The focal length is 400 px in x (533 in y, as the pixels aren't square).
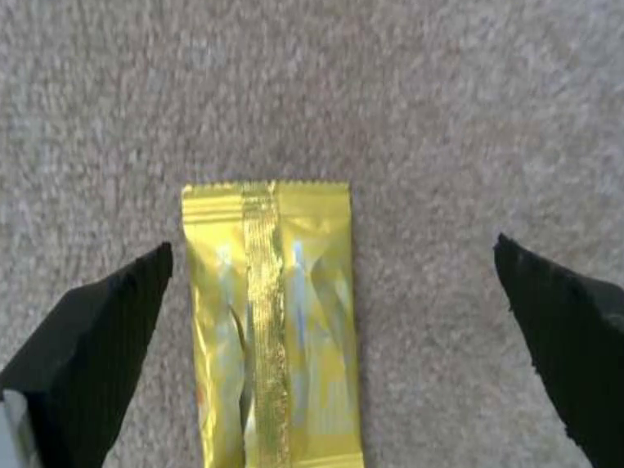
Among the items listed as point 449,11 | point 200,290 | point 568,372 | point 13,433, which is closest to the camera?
point 13,433

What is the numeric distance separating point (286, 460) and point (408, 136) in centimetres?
10.0

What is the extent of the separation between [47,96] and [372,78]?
11.7 cm

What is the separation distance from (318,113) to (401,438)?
0.332 ft

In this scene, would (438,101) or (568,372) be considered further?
(438,101)

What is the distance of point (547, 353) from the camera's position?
98 mm

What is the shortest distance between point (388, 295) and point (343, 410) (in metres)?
0.037

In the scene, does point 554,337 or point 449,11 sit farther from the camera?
point 449,11

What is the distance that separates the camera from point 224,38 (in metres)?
0.147

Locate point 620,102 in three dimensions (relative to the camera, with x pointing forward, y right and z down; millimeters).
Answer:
(169, 127, -41)

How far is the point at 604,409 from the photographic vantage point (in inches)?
3.18

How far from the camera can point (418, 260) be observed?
0.156 meters

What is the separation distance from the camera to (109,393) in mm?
88

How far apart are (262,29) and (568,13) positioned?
124 mm

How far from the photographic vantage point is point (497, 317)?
6.38 inches

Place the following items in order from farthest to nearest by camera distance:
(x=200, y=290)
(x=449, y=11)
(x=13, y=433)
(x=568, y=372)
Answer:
(x=449, y=11) → (x=200, y=290) → (x=568, y=372) → (x=13, y=433)

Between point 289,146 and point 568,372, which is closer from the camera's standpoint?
point 568,372

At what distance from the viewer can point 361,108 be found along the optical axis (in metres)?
0.153

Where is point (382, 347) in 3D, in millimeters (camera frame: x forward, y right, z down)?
(156, 27, 33)

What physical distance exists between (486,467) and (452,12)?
0.455 ft

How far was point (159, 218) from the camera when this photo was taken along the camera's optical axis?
0.472 feet

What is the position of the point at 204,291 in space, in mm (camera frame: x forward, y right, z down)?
(132, -36, 14)

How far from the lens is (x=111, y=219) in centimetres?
14.2
